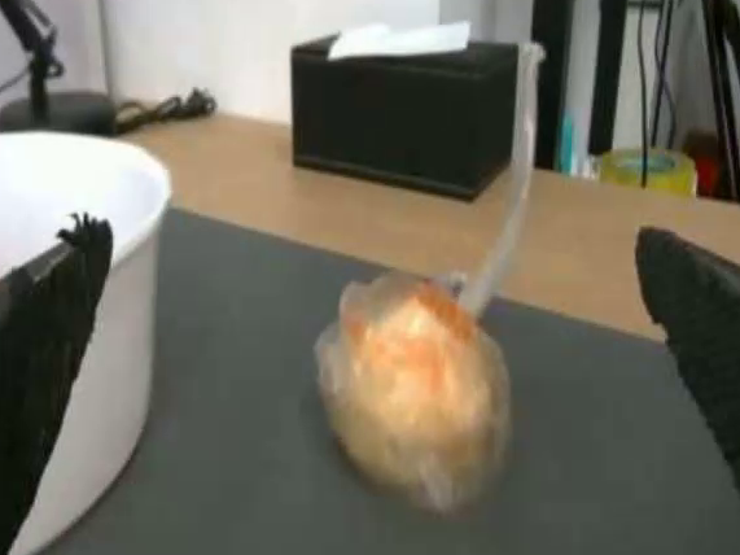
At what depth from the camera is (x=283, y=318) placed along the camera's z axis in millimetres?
419

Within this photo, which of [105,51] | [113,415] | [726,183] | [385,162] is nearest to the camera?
[113,415]

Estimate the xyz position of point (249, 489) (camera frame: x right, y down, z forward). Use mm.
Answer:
(-58, 75, 299)

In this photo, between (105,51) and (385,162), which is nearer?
(385,162)

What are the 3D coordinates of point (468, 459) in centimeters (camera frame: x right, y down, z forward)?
(4.2, 5.9, 27.9)

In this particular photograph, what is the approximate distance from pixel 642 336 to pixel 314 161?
364 mm

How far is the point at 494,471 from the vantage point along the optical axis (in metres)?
0.303

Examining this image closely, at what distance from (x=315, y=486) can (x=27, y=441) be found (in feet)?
0.727

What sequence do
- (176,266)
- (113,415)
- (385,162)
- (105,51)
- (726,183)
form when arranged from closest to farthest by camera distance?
1. (113,415)
2. (176,266)
3. (385,162)
4. (105,51)
5. (726,183)

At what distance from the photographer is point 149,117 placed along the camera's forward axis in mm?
790

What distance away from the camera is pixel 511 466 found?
0.314m

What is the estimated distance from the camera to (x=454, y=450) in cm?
27.4

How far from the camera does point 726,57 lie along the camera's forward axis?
7.719 ft

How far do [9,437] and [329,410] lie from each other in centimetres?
22.4

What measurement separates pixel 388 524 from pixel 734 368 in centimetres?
20.2

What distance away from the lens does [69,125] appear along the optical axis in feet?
2.394

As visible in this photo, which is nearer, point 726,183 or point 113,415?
point 113,415

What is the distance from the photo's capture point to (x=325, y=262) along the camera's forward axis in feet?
1.591

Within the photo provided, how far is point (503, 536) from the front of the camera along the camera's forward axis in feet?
0.918

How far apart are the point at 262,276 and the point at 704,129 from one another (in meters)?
2.642

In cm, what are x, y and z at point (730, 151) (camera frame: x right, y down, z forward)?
(134.1, -35.7, 242.6)

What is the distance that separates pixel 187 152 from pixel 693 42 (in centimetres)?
239.7

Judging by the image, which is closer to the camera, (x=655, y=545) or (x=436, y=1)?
(x=655, y=545)
